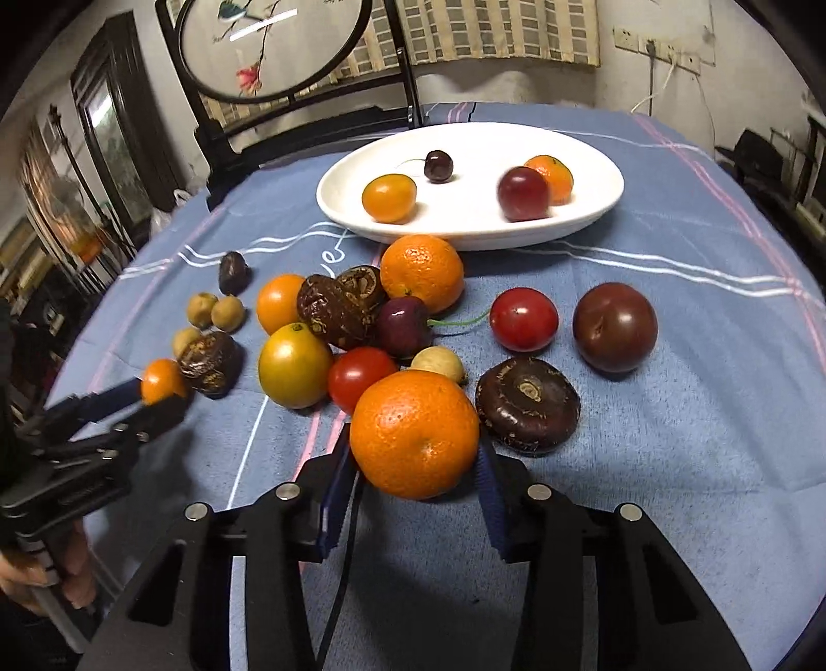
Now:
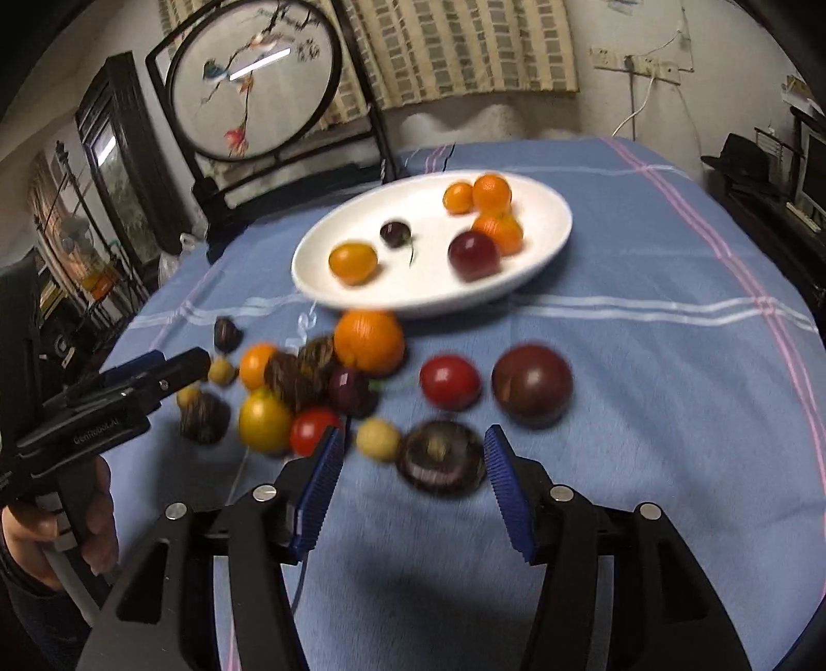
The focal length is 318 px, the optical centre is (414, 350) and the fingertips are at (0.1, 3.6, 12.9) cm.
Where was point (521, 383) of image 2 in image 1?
[613, 322]
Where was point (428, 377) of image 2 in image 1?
[504, 312]
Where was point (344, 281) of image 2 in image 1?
[379, 214]
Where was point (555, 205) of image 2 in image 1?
[601, 161]
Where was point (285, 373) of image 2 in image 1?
[329, 299]
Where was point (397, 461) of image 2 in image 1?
[475, 406]
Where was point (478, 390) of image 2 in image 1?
[556, 331]
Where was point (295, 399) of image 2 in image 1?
[340, 331]
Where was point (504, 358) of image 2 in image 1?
[591, 294]
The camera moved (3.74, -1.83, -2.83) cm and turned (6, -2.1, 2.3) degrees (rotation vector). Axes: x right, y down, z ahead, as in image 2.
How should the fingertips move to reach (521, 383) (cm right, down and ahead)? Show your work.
Match in image 1: (613, 322)
Lens distortion: too large to triangulate
Depth ≈ 13.6 cm
Right of the camera ≈ 4.8 cm
Down from the camera ≈ 1.5 cm
From the fingertips = (right, down, depth) - fingertips = (4.8, 1.5, 13.6) - (0.1, 3.6, 12.9) = (4.7, -2.1, 0.7) cm
Would closing now pinch that exact spot? no
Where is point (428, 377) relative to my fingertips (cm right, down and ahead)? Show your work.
Match in image 1: (504, 312)
Lens distortion: small
With the camera's turn undone = (504, 312) rotated by (-6, 2.1, -2.3) degrees = (515, 341)
Disparity in x = 515 - 428 = 87 px
Pixels from centre = 515 - 414 = 101 px
Depth = (focal length * move right - pixels from centre * move ahead) / disparity = (318 * 3.74 - 101 * (-2.83)) / 87 = (1189.32 - (-285.83)) / 87 = 1475.15 / 87 = 17.0 cm
Right of the camera = (x - centre x) * depth / focal length = (428 - 414) * 17.0 / 318 = 0.7 cm
Down from the camera = (y - centre y) * depth / focal length = (377 - 350) * 17.0 / 318 = 1.4 cm
From the fingertips = (right, down, depth) - fingertips = (0.7, 1.4, 17.0) - (0.1, 3.6, 12.9) = (0.6, -2.2, 4.1) cm
Would closing now pinch that exact spot? no
